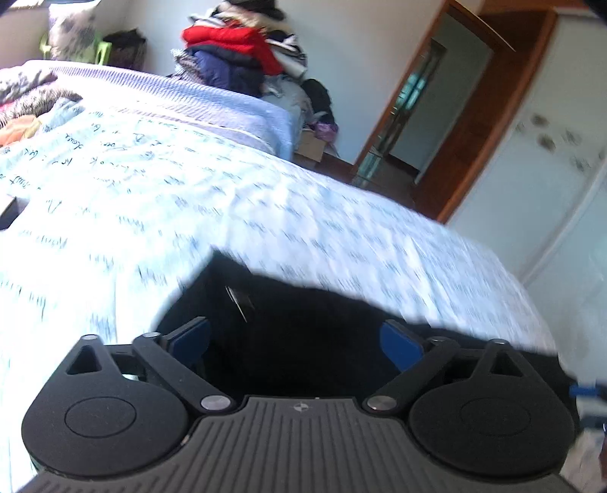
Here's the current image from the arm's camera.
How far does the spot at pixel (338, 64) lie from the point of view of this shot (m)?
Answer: About 1.987 m
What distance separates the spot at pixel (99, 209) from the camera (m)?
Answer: About 0.276 m
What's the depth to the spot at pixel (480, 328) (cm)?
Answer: About 42.5 cm
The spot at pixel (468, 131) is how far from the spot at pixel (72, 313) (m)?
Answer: About 2.761 m
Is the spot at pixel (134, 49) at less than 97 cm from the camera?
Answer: No
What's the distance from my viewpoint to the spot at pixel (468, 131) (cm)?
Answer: About 202.1 cm
